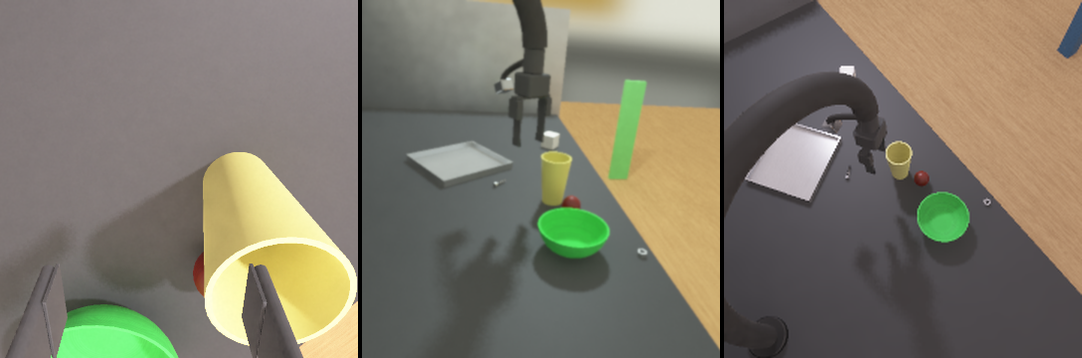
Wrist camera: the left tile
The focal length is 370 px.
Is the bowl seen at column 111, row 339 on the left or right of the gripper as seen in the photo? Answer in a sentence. For alignment with the bowl seen at column 111, row 339, the direction of travel is left.
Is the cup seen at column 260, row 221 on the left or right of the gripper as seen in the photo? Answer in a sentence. For alignment with the cup seen at column 260, row 221, the direction of travel is right.
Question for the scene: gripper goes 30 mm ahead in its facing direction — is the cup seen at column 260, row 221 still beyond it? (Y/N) Y
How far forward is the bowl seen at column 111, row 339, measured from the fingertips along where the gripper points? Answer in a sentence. The forward offset of the bowl seen at column 111, row 339 from the gripper's fingertips along the approach axis is 14.4 cm.
